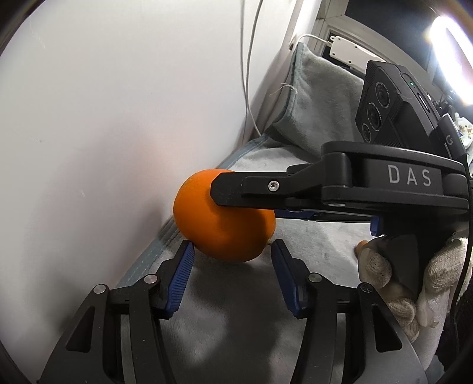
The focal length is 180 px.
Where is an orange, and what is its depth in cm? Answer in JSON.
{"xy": [220, 233], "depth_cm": 10.7}
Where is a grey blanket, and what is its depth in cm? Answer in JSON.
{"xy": [236, 340], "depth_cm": 10.4}
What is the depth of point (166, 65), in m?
0.079
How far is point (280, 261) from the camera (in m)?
0.097
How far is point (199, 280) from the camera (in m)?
0.133
